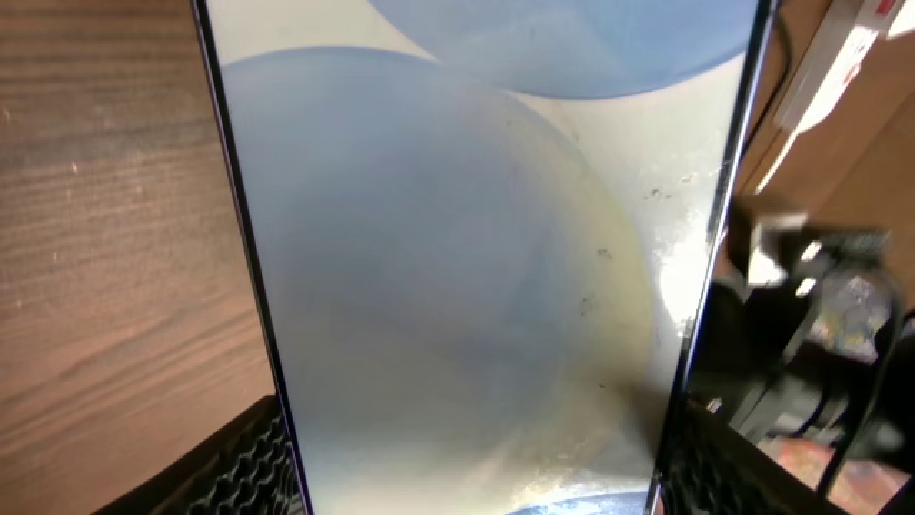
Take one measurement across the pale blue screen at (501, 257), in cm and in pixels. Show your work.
Real size ~ 7.4 cm
Edges: (250, 257), (714, 257)
Size in the image = 714 - 250 = 464 px
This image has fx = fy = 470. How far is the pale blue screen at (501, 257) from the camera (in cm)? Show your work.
Distance from the camera = focal length * real size / size in the image = 470 * 7.4 / 464 = 7.5 cm
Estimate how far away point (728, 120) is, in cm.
6.4
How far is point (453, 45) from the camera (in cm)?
6.2
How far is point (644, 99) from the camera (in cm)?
6.3
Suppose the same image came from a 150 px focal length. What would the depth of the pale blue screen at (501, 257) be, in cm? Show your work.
Distance from the camera = focal length * real size / size in the image = 150 * 7.4 / 464 = 2.4 cm
